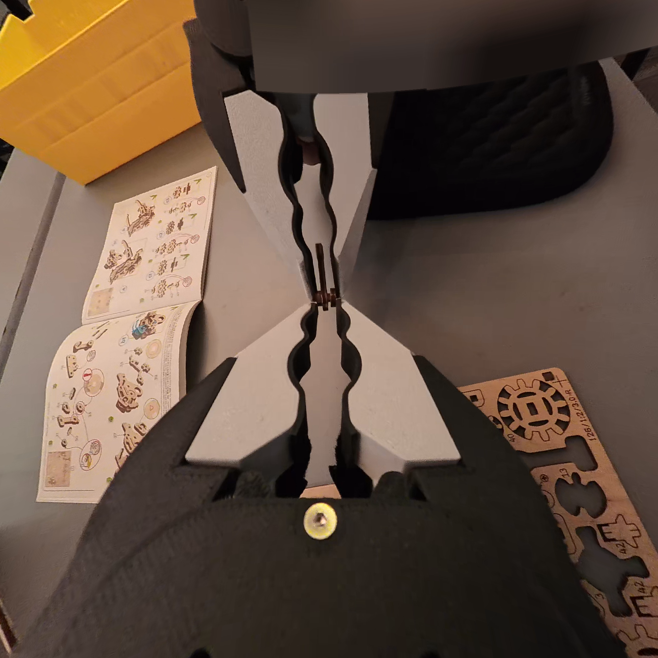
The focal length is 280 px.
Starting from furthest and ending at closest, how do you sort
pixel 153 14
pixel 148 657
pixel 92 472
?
pixel 153 14 → pixel 92 472 → pixel 148 657

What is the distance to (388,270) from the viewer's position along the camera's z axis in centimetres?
19.1

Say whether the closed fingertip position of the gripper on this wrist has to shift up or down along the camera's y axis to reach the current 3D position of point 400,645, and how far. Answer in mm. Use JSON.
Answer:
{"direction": "down", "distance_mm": 57}

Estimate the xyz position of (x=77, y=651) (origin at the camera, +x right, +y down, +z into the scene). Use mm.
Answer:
(-34, 44, 37)

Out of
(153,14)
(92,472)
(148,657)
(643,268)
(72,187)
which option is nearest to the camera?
(148,657)

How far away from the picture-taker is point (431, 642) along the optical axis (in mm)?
38

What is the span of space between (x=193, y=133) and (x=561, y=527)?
0.46 m

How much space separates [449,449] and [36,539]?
317 millimetres

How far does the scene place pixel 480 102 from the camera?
0.614 ft

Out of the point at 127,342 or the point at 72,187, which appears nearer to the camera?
the point at 127,342

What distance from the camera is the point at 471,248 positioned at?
0.18 meters

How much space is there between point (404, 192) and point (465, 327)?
99mm

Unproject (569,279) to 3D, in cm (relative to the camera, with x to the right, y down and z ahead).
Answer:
(13.5, -2.8, 15.5)

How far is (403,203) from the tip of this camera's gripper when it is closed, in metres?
0.10

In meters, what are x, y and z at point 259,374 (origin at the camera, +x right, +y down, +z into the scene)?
(-0.022, 0.015, 0.089)

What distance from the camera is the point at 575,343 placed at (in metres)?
0.14

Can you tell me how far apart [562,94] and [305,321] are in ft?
0.71

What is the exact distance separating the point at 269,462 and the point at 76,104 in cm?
41.1

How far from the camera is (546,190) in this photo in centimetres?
16.6

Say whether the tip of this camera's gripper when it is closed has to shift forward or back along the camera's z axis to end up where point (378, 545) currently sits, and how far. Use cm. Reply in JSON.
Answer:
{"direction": "back", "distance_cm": 10.6}

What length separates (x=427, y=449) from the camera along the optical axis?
0.217 ft

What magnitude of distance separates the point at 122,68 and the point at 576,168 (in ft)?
1.27

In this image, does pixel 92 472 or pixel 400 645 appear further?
pixel 92 472

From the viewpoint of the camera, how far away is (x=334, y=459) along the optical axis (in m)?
0.16

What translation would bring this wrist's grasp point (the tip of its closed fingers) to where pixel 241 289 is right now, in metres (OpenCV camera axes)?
(-0.071, -0.018, 0.073)

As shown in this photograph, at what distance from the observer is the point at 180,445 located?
0.07m

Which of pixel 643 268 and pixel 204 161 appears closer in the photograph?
pixel 643 268
